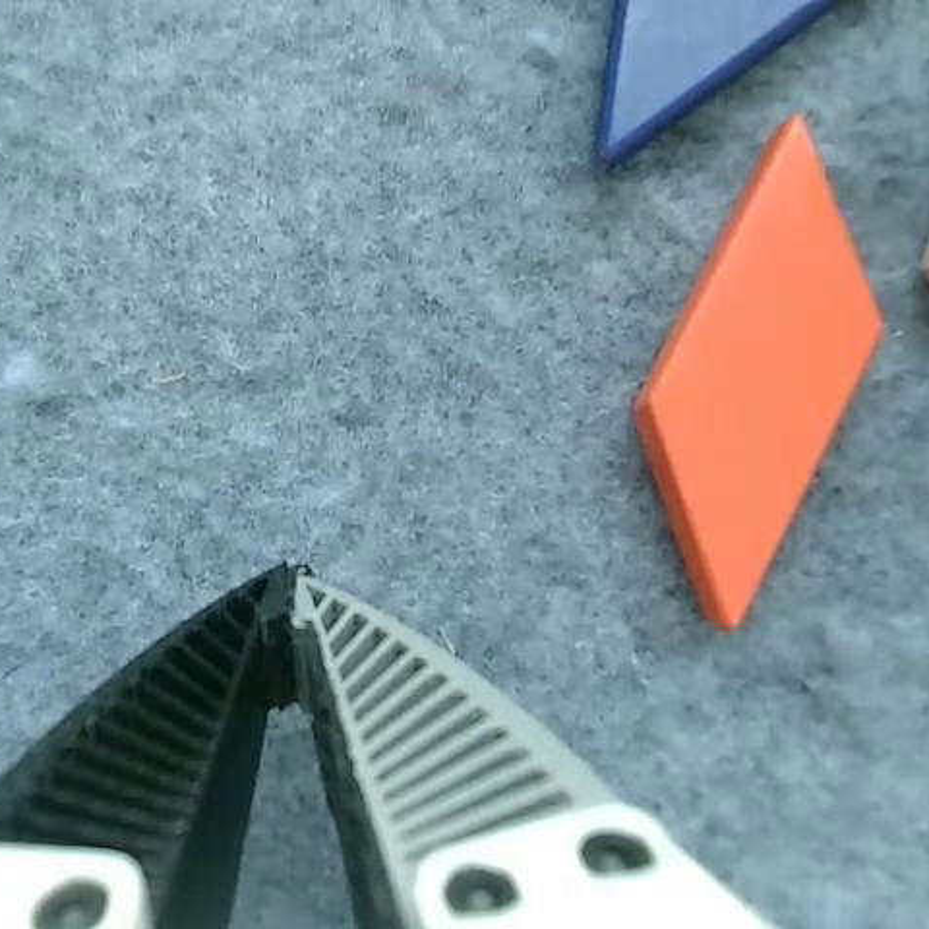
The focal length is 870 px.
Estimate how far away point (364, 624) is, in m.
0.113
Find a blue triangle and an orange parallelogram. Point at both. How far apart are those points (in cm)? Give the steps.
Blue triangle: pixel (691, 51), depth ≈ 12.8 cm
Orange parallelogram: pixel (759, 368), depth ≈ 12.4 cm
Gap in the image plane ≈ 4.7 cm
Depth gap = 12.8 - 12.4 = 0.4 cm
Straight-line distance = √(gap in the image plane² + depth gap²) = √(4.7² + 0.4²) = 4.7 cm
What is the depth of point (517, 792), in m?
0.083
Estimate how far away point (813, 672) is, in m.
0.128
